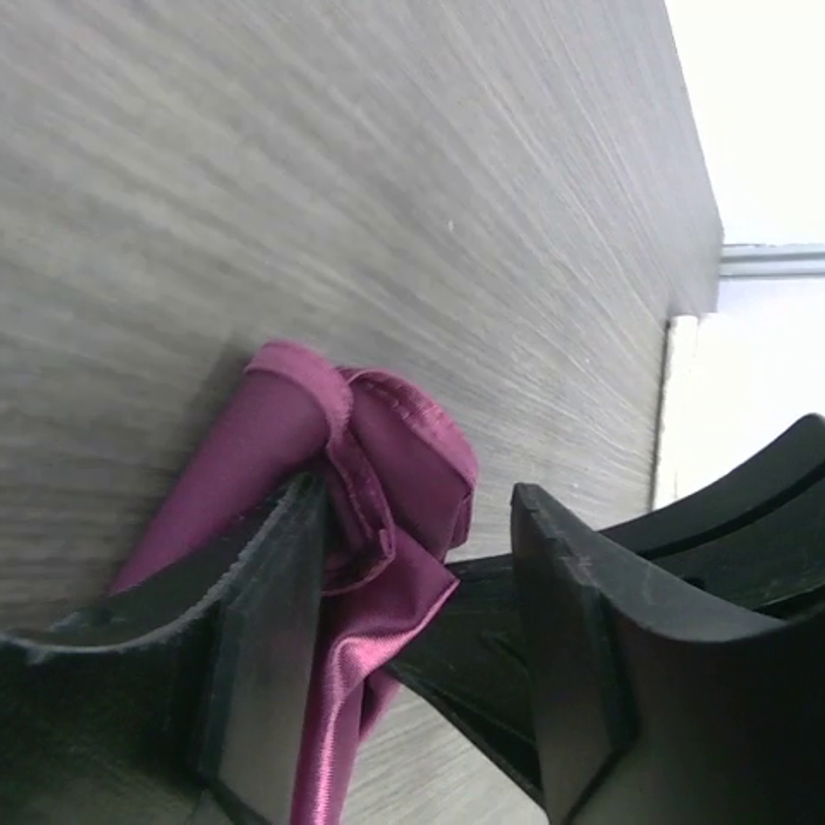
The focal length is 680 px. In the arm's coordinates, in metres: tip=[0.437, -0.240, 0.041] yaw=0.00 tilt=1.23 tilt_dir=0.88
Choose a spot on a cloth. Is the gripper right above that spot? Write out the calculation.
Cloth: pixel (397, 463)
Where the gripper would land: (416, 498)
Error right in the image ≈ -0.005 m
Error up in the image ≈ 0.008 m
Image right, in the arm's axes = (cos(yaw), sin(yaw)) = (cos(0.00), sin(0.00)) = (1.000, 0.000)
Image up, in the arm's axes = (-sin(yaw), cos(yaw)) = (0.000, 1.000)
Move = error right * image right + error up * image up = -0.005 * (1.000, 0.000) + 0.008 * (0.000, 1.000) = (-0.005, 0.008) m
New position = tip + move = (0.437, -0.240) + (-0.005, 0.008) = (0.432, -0.232) m
Distance to move = sqrt((-0.005)^2 + 0.008^2) = 0.009 m
Lined up (within 0.02 m)? 0.009 < 0.02, so yes
